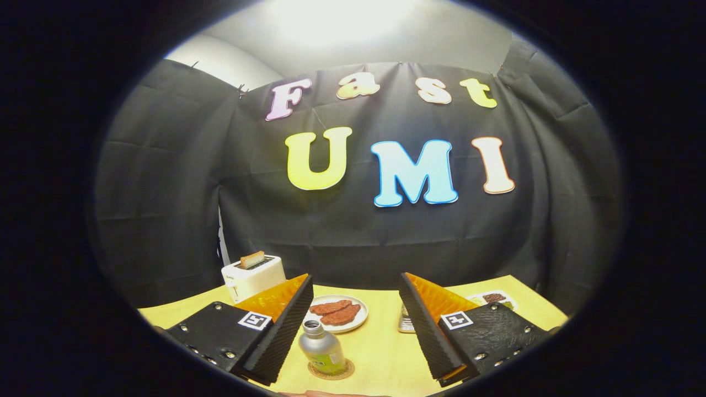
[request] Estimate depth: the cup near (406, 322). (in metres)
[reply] 0.319 metres, roughly.
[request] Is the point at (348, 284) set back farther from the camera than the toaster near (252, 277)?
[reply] Yes.
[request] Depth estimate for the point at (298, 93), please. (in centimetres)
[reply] 80.3 centimetres.
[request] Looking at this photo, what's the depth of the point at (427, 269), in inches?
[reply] Its depth is about 24.7 inches.
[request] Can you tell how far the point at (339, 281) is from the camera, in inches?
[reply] Roughly 27.1 inches.
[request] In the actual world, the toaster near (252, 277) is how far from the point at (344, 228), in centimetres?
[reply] That's roughly 40.0 centimetres.
